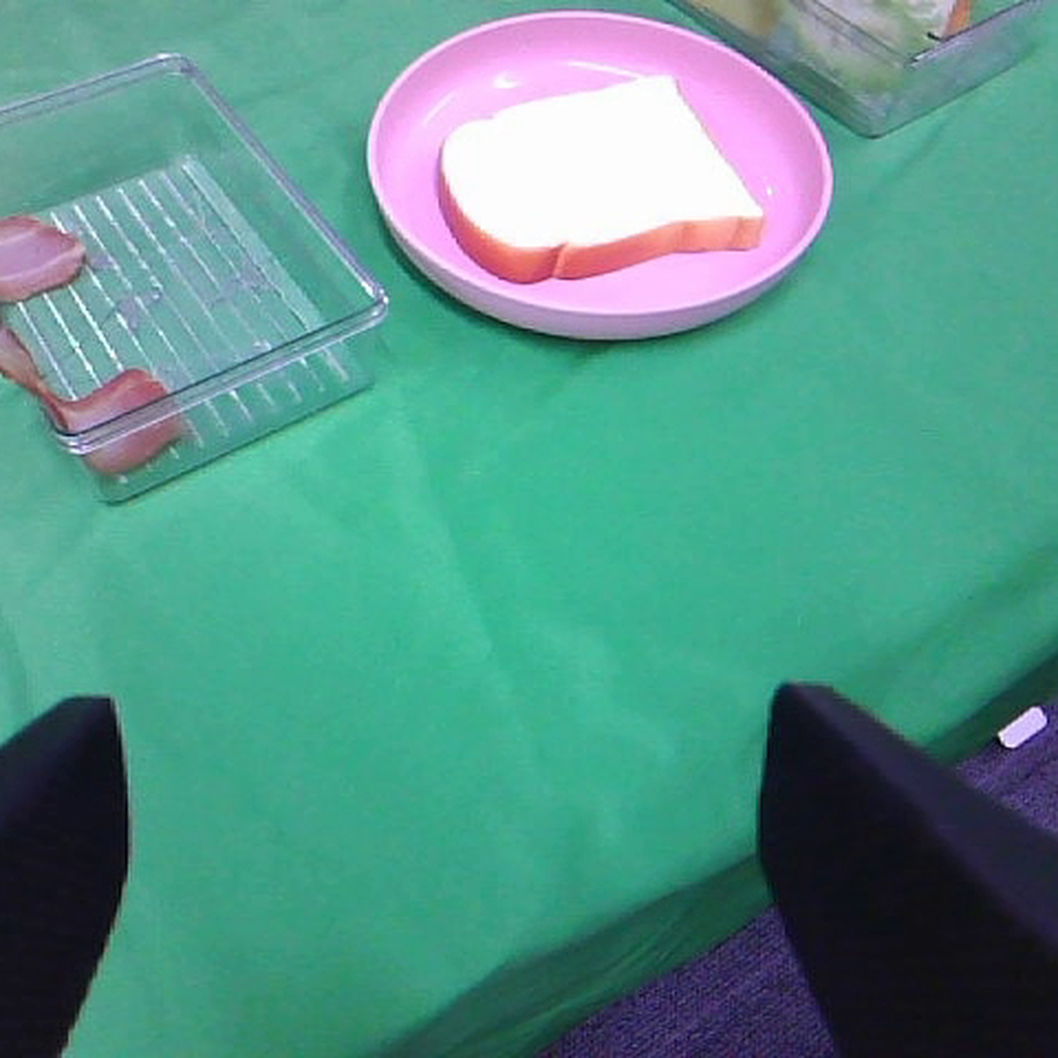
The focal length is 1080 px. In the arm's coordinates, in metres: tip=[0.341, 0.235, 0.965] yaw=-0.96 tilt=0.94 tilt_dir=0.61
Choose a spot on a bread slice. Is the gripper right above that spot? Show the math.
Bread slice: at (574, 186)
Going straight down, the gripper lands at: (415, 1031)
Gap right in the picture ≈ 0.067 m
Gap up in the picture ≈ 0.339 m
Picture right, in the arm's axes = (cos(yaw), sin(yaw)) = (cos(-0.96), sin(-0.96)) = (0.574, -0.819)
Picture up, in the arm's axes = (-sin(yaw), cos(yaw)) = (0.819, 0.574)
Move = gap right × picture right + gap up × picture up = 0.067 × (0.574, -0.819) + 0.339 × (0.819, 0.574) = (0.316, 0.140) m
Goal = tip + move = (0.341, 0.235) + (0.316, 0.140) = (0.657, 0.375) m
Distance to move = √(0.316² + 0.140²) = 0.346 m
Lined up (within 0.02 m)? 0.346 ≥ 0.02, so no
